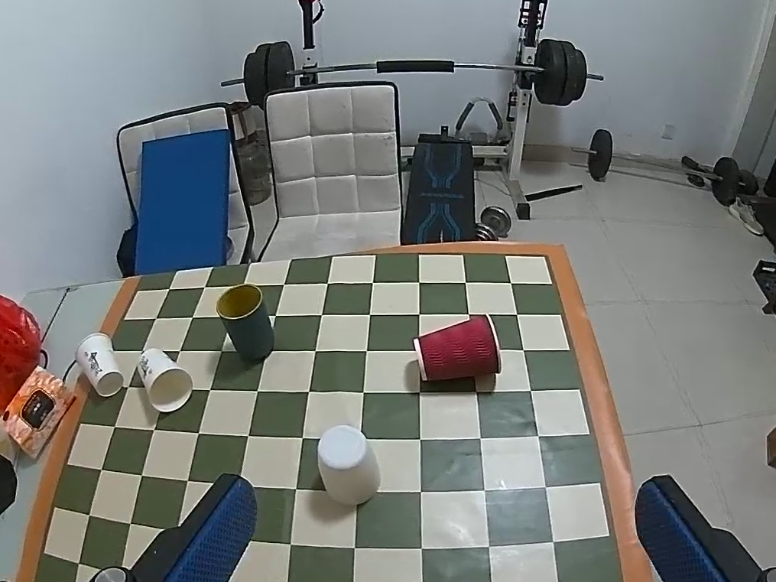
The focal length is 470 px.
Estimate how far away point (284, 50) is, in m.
1.713
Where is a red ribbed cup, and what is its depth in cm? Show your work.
Pixel: (458, 347)
Edge pixels: (417, 356), (498, 342)
Span in pixels = √((498 - 417)² + (356 - 342)²) = 82 px
Real span ≈ 11.2 cm
Distance from the camera = focal length · real span / span in pixels = 470 · 11.2 / 82 = 64.2 cm
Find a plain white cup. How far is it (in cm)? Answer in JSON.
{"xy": [347, 465], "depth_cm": 50.3}
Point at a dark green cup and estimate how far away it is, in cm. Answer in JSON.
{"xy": [245, 320], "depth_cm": 62.6}
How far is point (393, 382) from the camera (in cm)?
68.4
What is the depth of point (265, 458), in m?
0.595
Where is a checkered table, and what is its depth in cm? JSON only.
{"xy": [524, 560], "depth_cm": 52.0}
